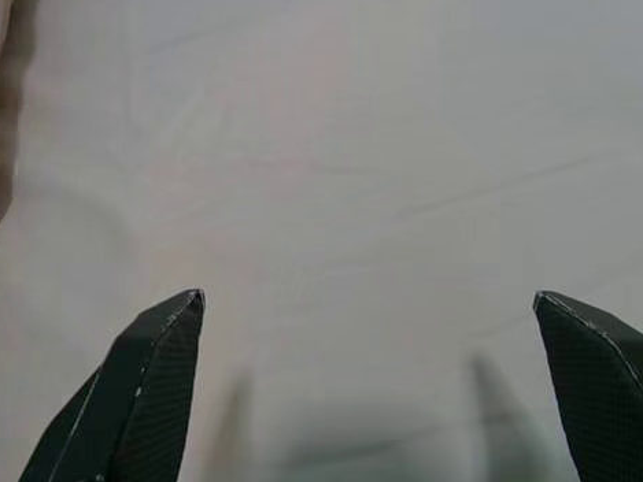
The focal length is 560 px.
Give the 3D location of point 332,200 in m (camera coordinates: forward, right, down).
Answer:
(0.207, 0.004, -0.015)

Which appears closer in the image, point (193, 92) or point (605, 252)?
point (605, 252)

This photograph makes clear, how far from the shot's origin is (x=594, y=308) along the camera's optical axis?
0.100m

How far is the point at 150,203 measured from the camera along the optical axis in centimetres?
22.7

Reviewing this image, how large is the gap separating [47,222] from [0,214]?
0.035 meters

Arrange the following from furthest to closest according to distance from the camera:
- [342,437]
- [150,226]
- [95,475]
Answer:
[150,226] → [342,437] → [95,475]

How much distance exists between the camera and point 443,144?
0.691 feet

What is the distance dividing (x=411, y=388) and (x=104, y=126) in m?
0.188

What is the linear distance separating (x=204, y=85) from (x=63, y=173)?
0.246ft

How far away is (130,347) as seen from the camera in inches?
3.41

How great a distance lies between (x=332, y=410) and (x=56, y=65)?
0.847ft

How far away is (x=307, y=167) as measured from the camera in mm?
219

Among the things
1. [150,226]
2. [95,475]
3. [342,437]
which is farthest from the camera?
[150,226]

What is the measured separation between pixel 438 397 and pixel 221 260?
3.62 inches

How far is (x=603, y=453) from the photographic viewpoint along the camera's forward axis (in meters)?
0.085

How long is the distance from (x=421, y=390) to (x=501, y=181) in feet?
0.266

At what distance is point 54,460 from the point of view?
7.0 cm

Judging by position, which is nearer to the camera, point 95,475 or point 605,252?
point 95,475

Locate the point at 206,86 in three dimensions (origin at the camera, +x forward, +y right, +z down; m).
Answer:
(0.254, -0.053, -0.071)

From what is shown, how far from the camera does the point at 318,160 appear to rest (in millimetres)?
219

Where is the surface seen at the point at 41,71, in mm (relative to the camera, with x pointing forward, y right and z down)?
(313, -158, -96)

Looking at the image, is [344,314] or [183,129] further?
[183,129]

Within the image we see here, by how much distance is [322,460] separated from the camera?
162 mm
